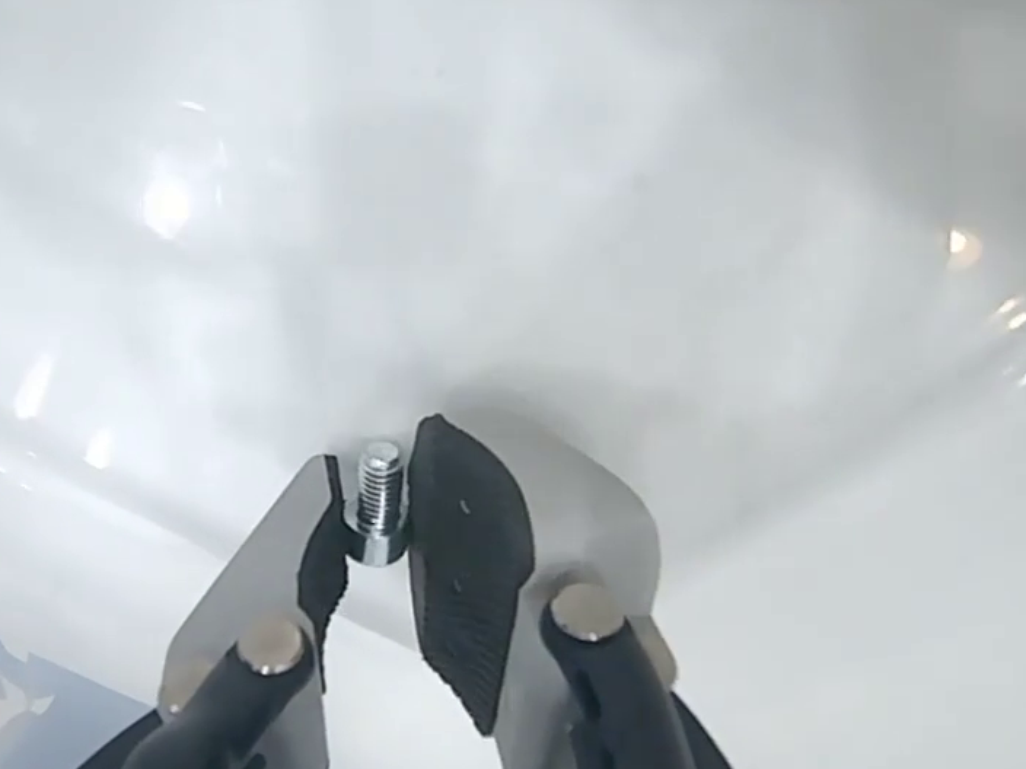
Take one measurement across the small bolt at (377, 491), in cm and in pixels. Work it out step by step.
Physical size ≈ 2.3 cm
Edge pixels: (373, 567), (380, 440)
Size in pixels = √((380 - 373)² + (567 - 440)²) = 127 px
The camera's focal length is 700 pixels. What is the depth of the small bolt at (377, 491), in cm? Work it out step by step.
Depth = focal length · physical size / size in pixels = 700 · 2.3 / 127 = 12.7 cm
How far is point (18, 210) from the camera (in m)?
0.116
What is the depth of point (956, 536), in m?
0.141
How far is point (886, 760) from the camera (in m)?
0.180
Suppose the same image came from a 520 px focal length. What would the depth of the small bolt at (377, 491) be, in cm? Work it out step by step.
Depth = focal length · physical size / size in pixels = 520 · 2.3 / 127 = 9.4 cm
